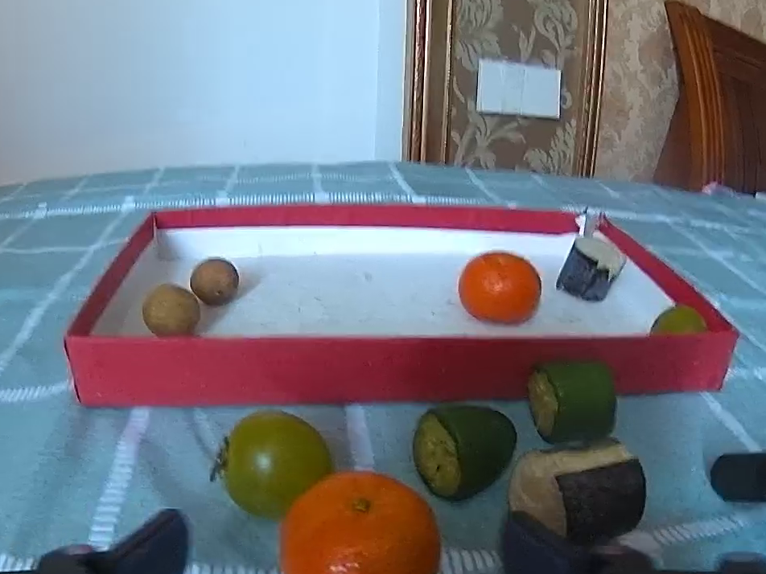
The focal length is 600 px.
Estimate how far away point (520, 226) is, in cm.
41.2
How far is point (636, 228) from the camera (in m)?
0.52
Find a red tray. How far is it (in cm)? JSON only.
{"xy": [394, 366], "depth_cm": 24.2}
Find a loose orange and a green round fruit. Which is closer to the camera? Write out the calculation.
Loose orange: pixel (360, 547), depth ~ 14.7 cm
Green round fruit: pixel (275, 464), depth ~ 18.2 cm
Comparison: 14.7 < 18.2
Closer: loose orange
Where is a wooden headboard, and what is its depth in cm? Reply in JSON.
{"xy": [757, 96], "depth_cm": 106.3}
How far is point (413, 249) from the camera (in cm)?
40.7
